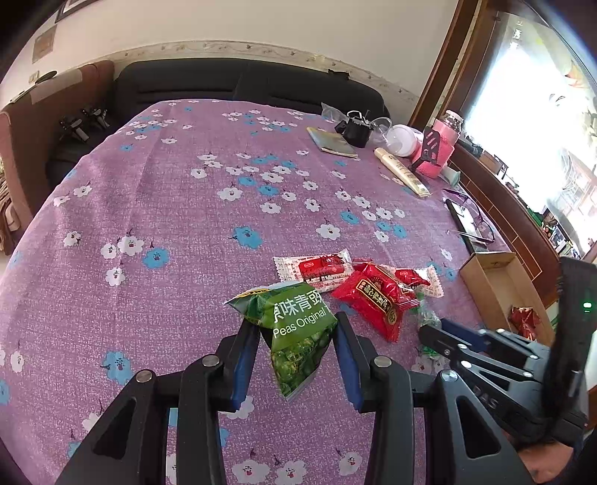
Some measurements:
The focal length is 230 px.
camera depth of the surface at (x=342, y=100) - 1194 millimetres
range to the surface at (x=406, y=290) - 177 millimetres
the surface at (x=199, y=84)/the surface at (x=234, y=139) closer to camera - The surface at (x=234, y=139)
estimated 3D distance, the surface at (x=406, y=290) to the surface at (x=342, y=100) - 1462 millimetres
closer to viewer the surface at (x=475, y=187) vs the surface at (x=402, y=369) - The surface at (x=402, y=369)
